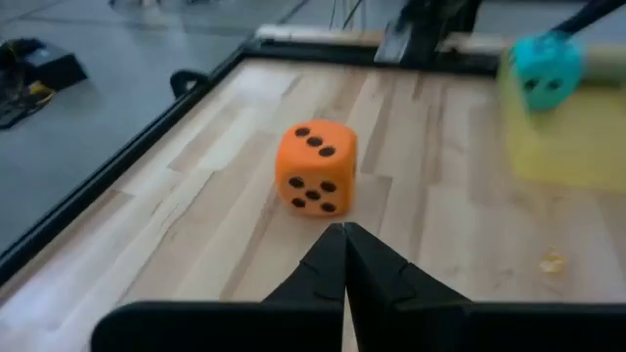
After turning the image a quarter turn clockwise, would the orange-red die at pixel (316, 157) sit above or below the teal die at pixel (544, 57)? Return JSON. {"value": "above"}
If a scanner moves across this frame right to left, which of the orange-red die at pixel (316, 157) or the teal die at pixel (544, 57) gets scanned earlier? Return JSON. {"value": "the teal die"}
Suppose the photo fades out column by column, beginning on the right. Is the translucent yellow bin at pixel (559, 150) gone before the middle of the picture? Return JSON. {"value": "yes"}
